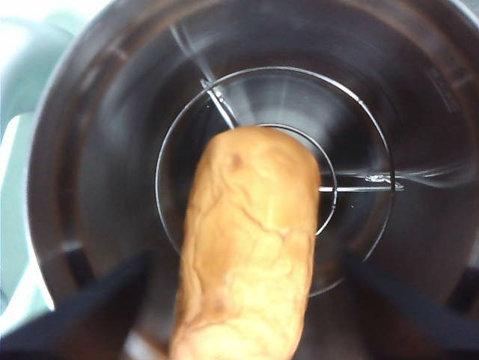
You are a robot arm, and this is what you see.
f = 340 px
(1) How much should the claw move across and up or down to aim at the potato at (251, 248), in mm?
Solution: Right 1mm, up 13mm
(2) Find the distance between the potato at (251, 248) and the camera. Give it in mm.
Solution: 107mm
